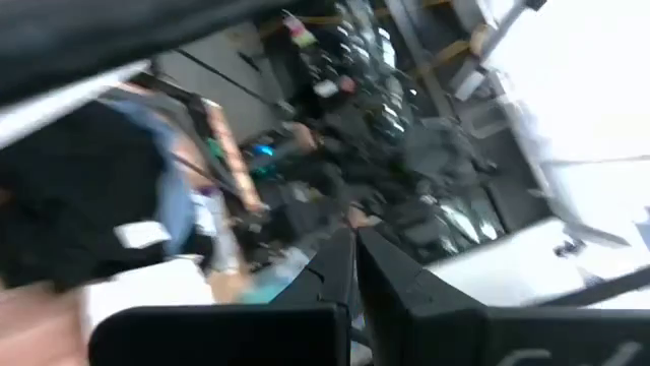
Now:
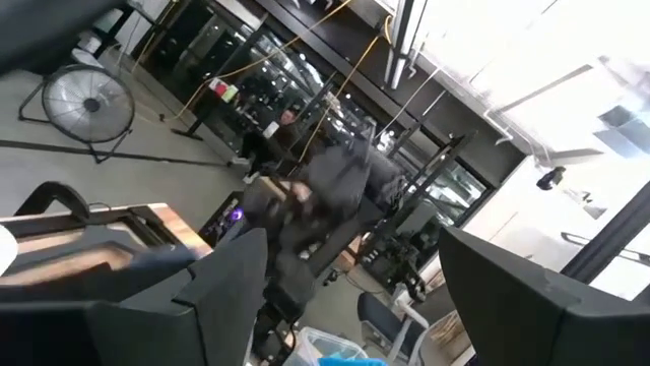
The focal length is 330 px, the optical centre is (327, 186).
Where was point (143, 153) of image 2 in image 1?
[205, 60]
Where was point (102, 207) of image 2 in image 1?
[169, 81]
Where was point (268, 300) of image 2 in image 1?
[272, 218]
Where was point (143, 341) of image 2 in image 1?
on the gripper
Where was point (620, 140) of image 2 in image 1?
out of view
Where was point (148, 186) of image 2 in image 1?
[198, 91]
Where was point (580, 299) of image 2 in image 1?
on the gripper
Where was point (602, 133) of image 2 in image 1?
[640, 226]
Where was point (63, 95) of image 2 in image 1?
out of view
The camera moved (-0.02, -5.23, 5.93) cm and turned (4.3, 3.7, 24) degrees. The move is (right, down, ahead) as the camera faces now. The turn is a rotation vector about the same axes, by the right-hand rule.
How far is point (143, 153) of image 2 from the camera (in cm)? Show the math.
Match in image 1: (205, 60)
Lens distortion: small
With the camera's turn undone = (205, 60) rotated by (-4.3, -3.7, -24) degrees = (147, 148)
Disparity in y = 148 - 153 = -5 px, too small to triangulate
Depth by eye ≈ 317.1 cm
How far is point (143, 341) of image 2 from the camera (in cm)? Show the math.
Match in image 1: it moves with the camera, so can't triangulate
Depth by eye ≈ 4.5 cm
